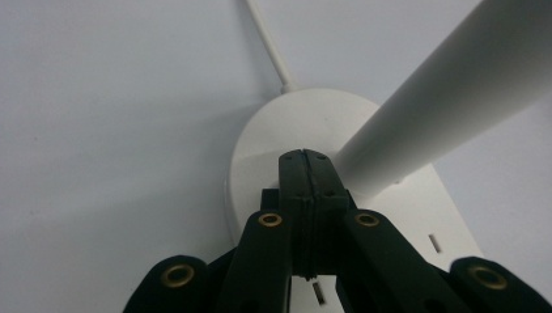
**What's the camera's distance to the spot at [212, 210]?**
13.9 centimetres

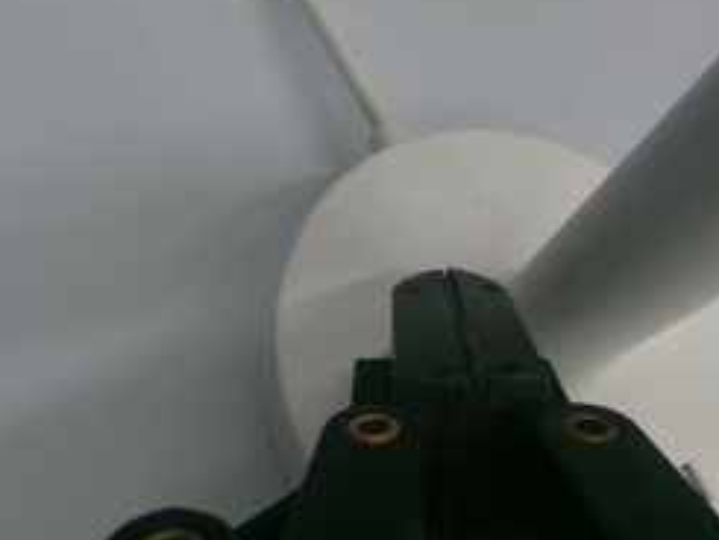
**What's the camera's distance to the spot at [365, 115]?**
17.8 centimetres

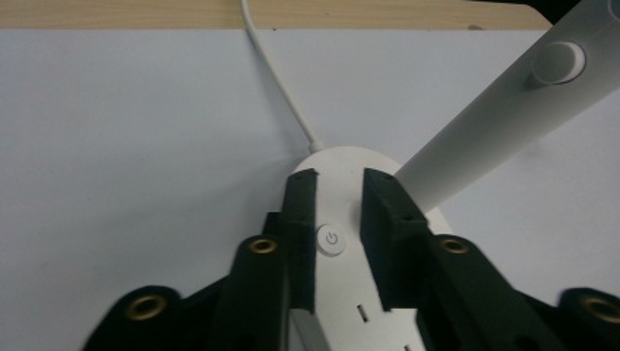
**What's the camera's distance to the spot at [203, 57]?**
23.1 centimetres

